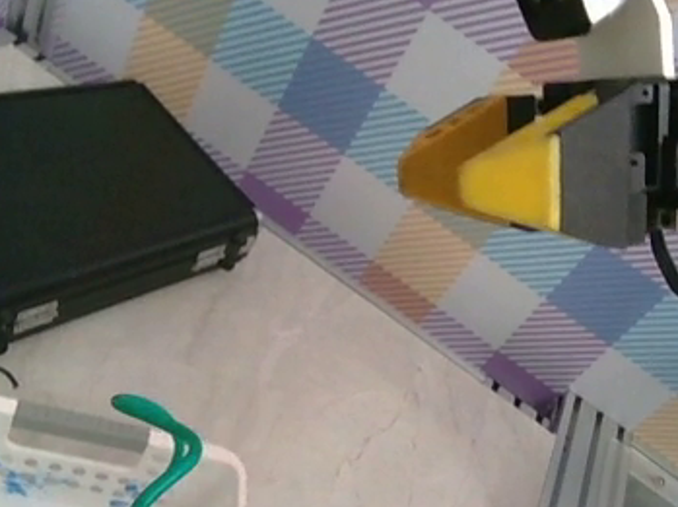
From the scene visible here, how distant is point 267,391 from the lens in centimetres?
64.7

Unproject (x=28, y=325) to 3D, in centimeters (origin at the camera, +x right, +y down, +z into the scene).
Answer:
(-22.4, 5.2, 55.0)

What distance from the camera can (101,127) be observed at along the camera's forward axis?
0.688 meters

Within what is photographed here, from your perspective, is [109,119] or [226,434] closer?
[226,434]

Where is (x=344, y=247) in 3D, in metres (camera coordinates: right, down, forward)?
(0.007, -0.005, 0.879)

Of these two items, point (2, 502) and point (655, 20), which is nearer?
point (655, 20)

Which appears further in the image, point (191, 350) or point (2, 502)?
point (191, 350)

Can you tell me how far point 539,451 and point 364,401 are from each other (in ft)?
0.653

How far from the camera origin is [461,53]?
0.730m

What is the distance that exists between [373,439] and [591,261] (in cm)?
29.5

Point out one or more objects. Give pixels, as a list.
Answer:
- green cable [173, 476]

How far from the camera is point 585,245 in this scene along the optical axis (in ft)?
2.512

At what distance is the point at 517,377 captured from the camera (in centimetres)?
86.7

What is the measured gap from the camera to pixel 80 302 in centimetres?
58.1

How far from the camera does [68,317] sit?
22.96 inches

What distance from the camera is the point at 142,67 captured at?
2.861ft

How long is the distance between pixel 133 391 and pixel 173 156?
0.746ft

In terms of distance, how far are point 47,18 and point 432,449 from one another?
628mm
